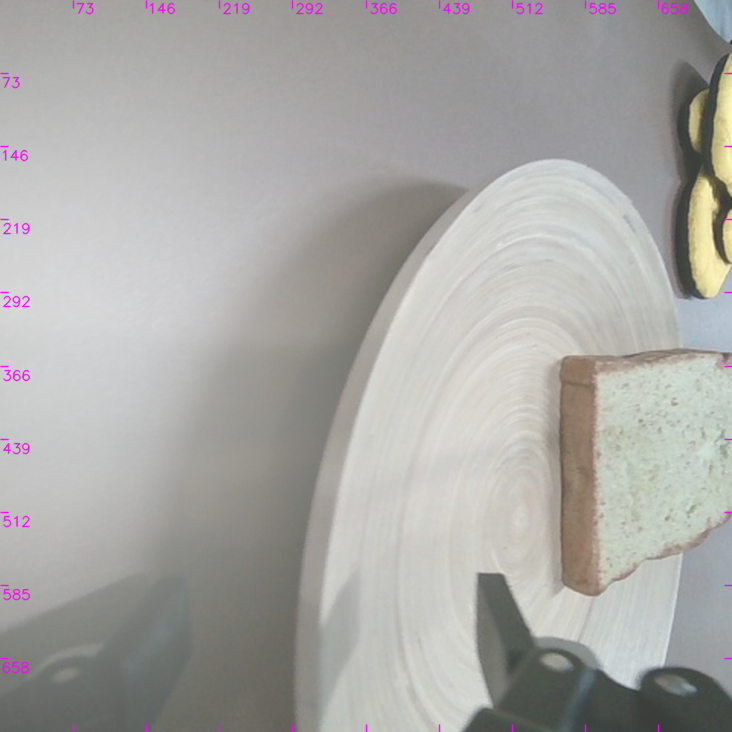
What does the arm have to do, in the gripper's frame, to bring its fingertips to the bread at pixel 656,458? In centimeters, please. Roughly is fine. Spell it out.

fifteen centimetres to the right, one centimetre up, fourteen centimetres forward

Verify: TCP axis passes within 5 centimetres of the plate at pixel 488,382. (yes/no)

no

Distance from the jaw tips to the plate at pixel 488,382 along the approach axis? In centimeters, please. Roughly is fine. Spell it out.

seven centimetres

